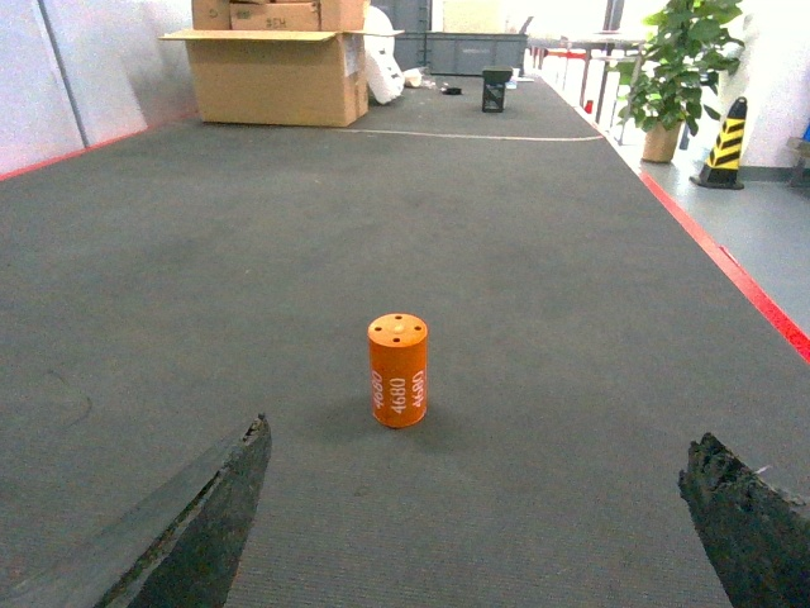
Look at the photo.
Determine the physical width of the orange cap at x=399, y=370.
4.3cm
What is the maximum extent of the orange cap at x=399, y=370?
9.2cm
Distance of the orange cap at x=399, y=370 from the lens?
37.2cm
